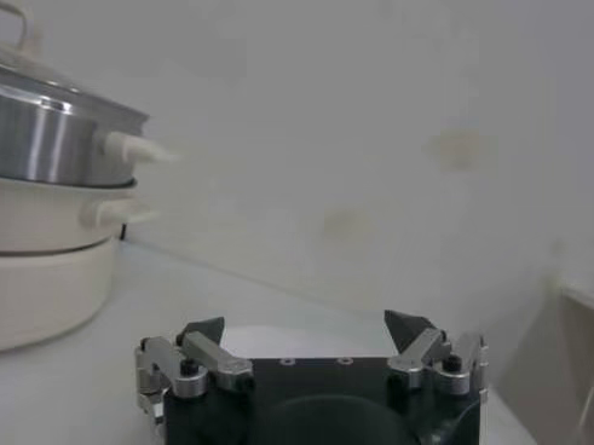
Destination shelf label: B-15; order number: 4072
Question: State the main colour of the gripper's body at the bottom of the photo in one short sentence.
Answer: The gripper's body is black.

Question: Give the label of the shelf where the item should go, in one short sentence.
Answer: The item should go to shelf B-15.

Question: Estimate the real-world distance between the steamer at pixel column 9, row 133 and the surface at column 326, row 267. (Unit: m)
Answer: 0.523 m

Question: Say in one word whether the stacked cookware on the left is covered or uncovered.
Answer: Covered

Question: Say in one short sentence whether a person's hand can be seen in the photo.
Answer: No, there is no person's hand in the photo.

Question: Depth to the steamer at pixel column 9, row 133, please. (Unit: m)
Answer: 0.273 m

